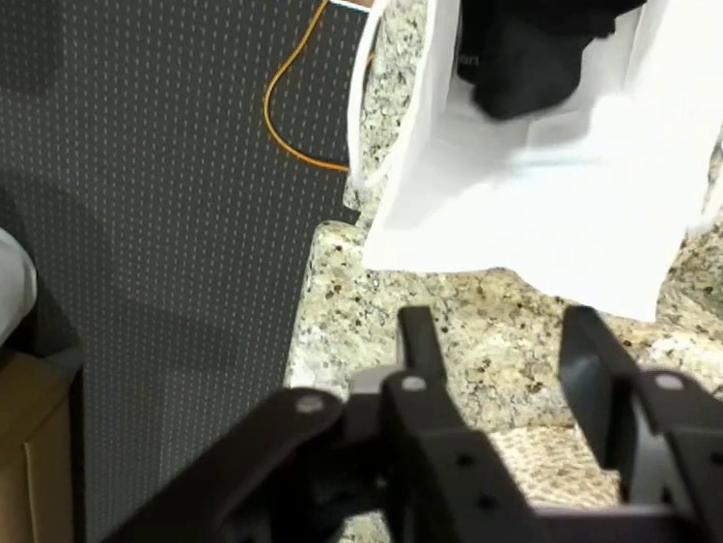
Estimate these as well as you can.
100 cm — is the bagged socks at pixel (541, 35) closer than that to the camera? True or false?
true

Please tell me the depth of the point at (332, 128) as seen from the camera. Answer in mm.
Approximately 1623 mm.

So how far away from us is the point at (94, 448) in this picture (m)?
About 2.337 m from the camera.

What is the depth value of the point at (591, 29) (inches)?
Looks like 19.4 in.

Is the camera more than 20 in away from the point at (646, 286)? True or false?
false

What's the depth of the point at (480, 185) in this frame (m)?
The depth is 0.454 m.

